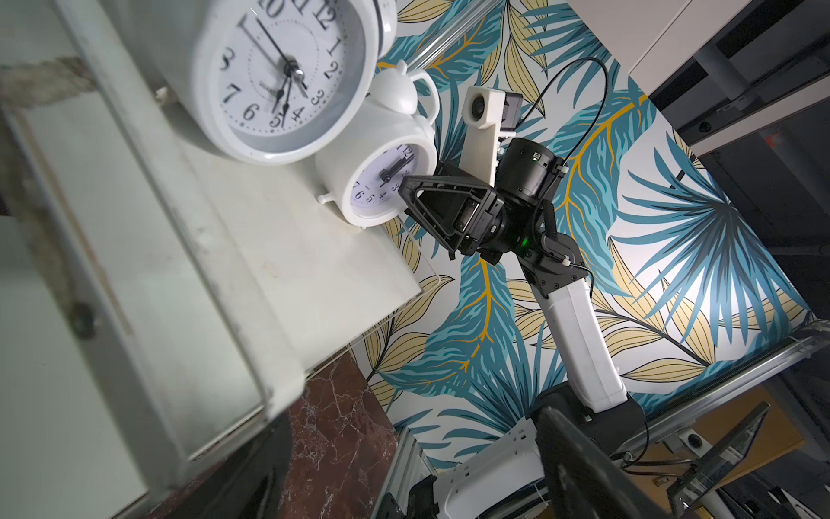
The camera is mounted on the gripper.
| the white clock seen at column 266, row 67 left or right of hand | Left. |
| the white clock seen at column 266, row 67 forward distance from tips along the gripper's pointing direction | 0.07 metres. |
